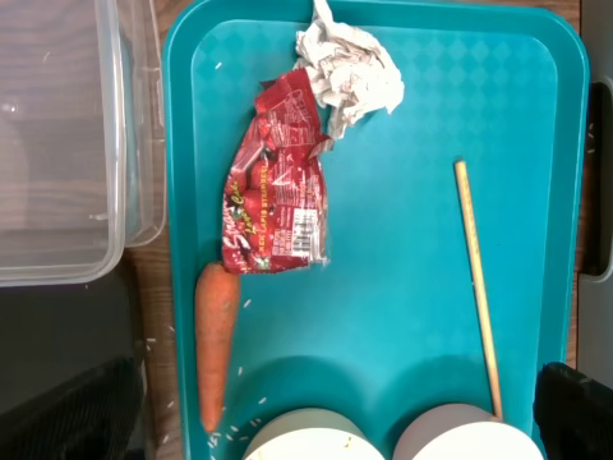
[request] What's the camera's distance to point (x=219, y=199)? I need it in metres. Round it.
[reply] The depth is 0.30 m.
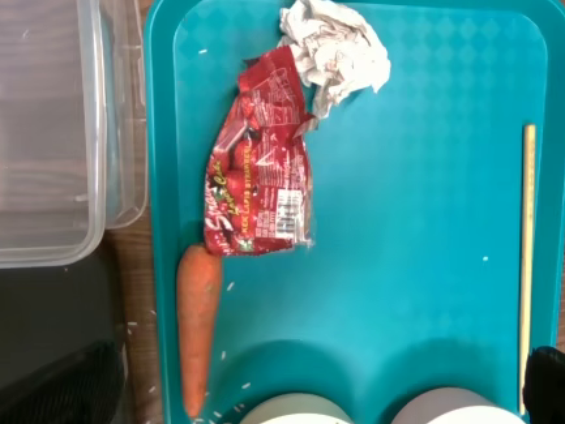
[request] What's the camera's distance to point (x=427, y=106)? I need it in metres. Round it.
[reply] The depth is 0.30 m.
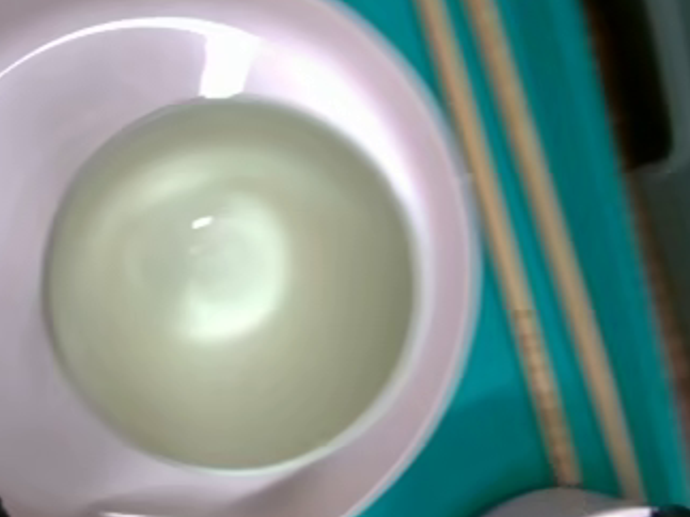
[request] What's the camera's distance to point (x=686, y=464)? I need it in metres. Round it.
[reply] The depth is 0.29 m.
